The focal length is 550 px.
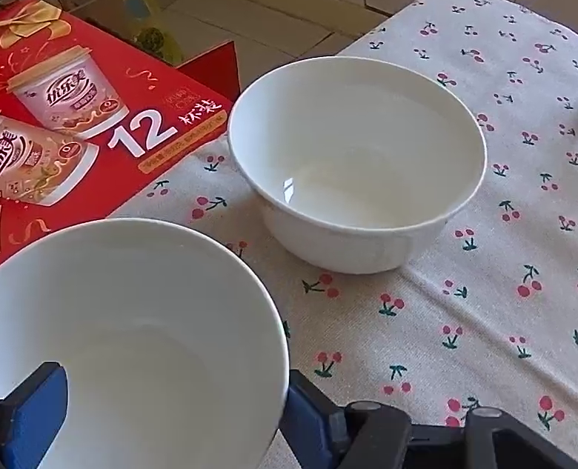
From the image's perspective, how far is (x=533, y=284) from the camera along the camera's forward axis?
0.812ft

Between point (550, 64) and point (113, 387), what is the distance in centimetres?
36.4

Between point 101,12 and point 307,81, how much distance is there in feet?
2.505

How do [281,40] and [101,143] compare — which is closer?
[101,143]

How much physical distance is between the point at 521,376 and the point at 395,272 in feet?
0.246

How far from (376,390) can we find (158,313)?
9.8cm

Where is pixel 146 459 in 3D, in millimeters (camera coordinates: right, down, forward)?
(-39, 65, 146)

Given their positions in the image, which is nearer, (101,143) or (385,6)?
(101,143)

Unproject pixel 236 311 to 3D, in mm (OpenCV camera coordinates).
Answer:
(-14, 21, 152)

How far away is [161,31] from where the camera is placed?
1242 millimetres

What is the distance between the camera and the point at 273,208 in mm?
208

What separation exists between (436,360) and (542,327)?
0.057m

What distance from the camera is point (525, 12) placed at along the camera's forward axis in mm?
414

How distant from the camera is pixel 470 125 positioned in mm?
235

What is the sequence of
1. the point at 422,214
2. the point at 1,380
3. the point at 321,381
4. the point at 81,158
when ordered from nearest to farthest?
the point at 1,380 → the point at 321,381 → the point at 422,214 → the point at 81,158

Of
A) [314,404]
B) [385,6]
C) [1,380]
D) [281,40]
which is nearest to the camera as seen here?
[314,404]

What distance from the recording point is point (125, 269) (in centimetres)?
16.4

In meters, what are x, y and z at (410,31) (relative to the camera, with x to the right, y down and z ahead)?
(0.095, -0.147, 0.383)

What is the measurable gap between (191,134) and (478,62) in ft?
0.674

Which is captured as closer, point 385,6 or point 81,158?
point 81,158

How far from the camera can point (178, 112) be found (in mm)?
364

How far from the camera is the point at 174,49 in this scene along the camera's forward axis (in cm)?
124.3

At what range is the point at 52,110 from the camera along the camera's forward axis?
14.70 inches
